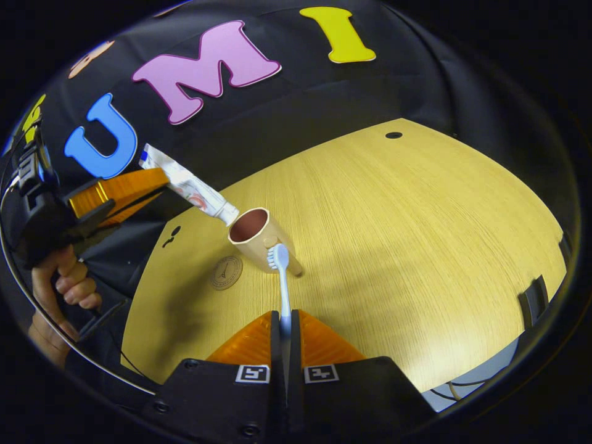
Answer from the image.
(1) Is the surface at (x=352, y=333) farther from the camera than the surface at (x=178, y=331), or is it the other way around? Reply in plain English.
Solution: When the surface at (x=352, y=333) and the surface at (x=178, y=331) are compared by camera distance, the farther is the surface at (x=178, y=331).
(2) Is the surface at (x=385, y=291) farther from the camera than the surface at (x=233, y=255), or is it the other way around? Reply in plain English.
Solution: When the surface at (x=385, y=291) and the surface at (x=233, y=255) are compared by camera distance, the farther is the surface at (x=233, y=255).
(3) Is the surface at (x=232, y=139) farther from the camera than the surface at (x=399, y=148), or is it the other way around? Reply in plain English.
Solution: When the surface at (x=232, y=139) and the surface at (x=399, y=148) are compared by camera distance, the farther is the surface at (x=232, y=139).
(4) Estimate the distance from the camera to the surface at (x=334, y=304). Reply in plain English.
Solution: From where the picture was taken, the surface at (x=334, y=304) is about 22.4 centimeters away.
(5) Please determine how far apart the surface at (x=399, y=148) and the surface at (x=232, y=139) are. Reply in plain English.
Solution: The surface at (x=232, y=139) lies at a distance from the surface at (x=399, y=148) of about 47.0 centimeters.
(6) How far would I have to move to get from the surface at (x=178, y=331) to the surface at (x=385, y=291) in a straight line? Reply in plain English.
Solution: The surface at (x=178, y=331) and the surface at (x=385, y=291) are 37.3 centimeters apart.
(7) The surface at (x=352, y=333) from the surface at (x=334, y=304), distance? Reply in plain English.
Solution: Straight-line distance, the surface at (x=352, y=333) to the surface at (x=334, y=304): 5.1 centimeters.
